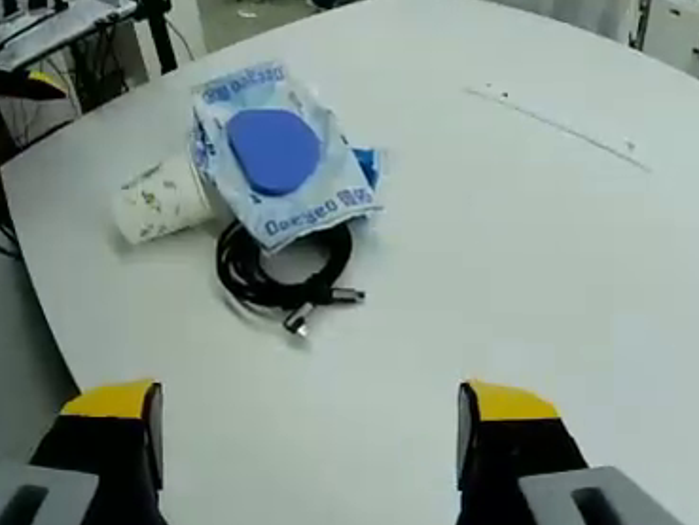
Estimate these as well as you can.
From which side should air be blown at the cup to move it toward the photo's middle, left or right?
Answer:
left
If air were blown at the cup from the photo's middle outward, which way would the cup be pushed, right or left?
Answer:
left
